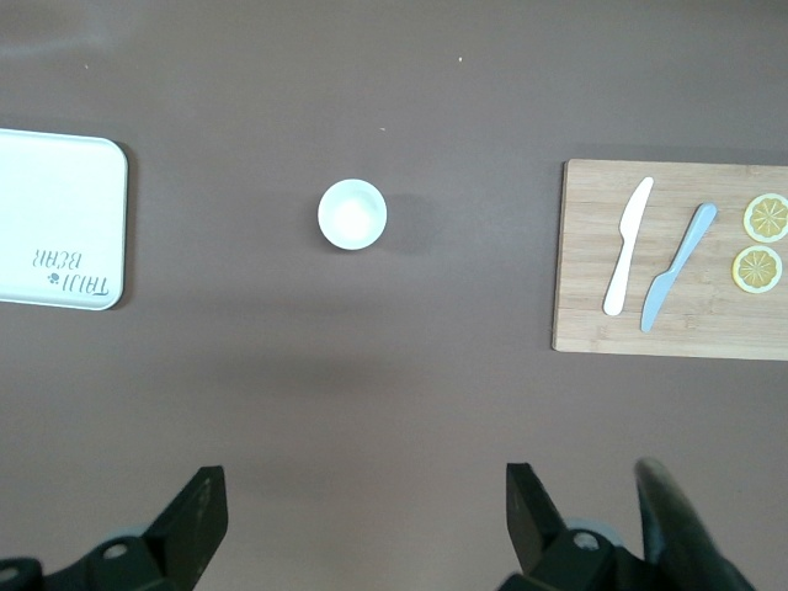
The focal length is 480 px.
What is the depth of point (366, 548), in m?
0.648
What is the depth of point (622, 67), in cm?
58.0
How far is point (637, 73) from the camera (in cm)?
58.0
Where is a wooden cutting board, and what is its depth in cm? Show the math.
Position in the image: (709, 319)
Edges: (670, 355), (677, 162)
Size in the image = √((677 - 670)² + (355 - 162)²) = 193 px
True size ≈ 24.0 cm
Distance = focal length · true size / size in the image = 480 · 24.0 / 193 = 59.7 cm
